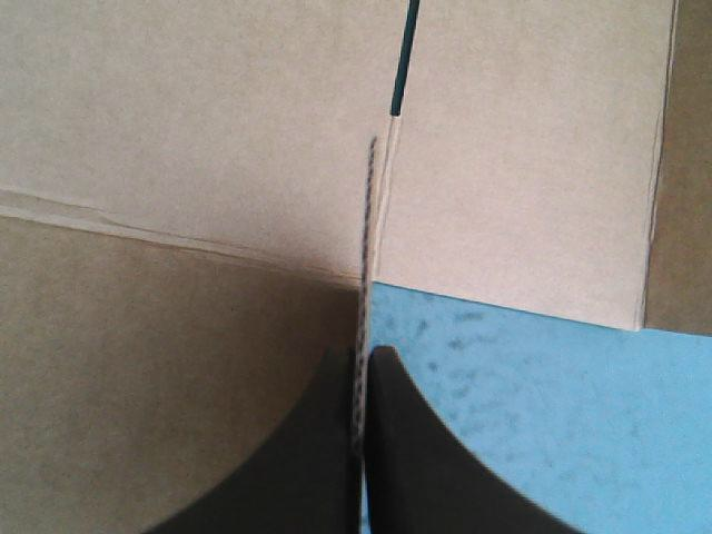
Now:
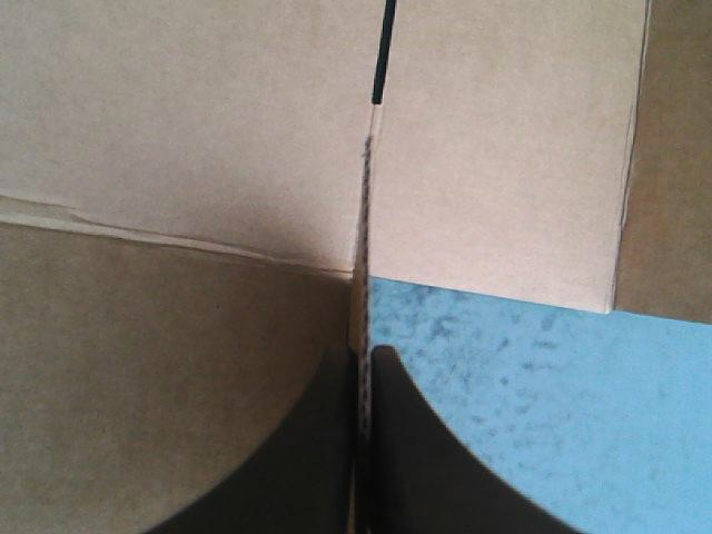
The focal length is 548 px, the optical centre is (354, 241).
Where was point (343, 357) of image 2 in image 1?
on the gripper
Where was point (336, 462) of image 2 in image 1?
on the gripper
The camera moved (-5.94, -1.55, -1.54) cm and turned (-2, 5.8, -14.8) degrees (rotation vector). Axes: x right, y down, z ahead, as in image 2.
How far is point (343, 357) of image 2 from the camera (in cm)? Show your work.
Same point in image 1: it moves with the camera, so can't triangulate
Estimated depth ≈ 11.2 cm
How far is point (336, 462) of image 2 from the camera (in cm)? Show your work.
Same point in image 1: it moves with the camera, so can't triangulate
Estimated depth ≈ 7.5 cm
